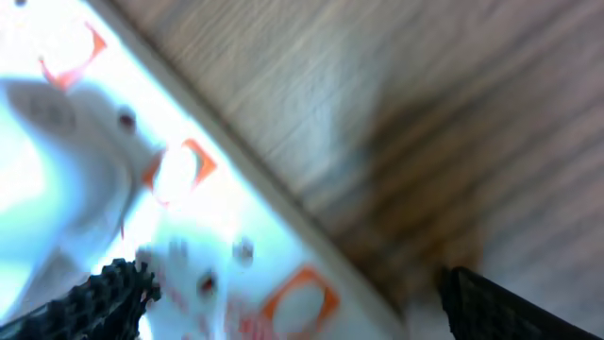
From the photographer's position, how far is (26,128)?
0.221 feet

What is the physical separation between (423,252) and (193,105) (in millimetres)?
93

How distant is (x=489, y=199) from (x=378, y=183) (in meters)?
0.034

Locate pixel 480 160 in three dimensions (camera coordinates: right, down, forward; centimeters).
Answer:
(5.6, -0.3, 9.4)

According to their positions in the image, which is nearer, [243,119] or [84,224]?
[84,224]

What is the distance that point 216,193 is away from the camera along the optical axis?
9.3cm

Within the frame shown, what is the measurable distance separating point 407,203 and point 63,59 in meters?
0.122

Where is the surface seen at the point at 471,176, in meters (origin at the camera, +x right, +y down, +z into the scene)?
(0.054, 0.002, 0.095)

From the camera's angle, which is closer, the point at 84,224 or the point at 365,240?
the point at 84,224

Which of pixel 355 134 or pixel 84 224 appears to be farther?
pixel 355 134

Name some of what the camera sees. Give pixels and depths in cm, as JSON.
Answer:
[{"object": "blurred strip", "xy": [199, 237], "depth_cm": 9.4}]

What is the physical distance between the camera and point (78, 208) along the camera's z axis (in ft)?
0.251

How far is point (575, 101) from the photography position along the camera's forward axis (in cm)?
8.7

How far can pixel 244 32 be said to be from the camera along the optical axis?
0.353ft

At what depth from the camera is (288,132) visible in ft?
0.354

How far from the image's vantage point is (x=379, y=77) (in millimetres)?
99

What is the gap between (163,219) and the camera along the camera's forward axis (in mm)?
95

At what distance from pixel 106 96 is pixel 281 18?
0.063m
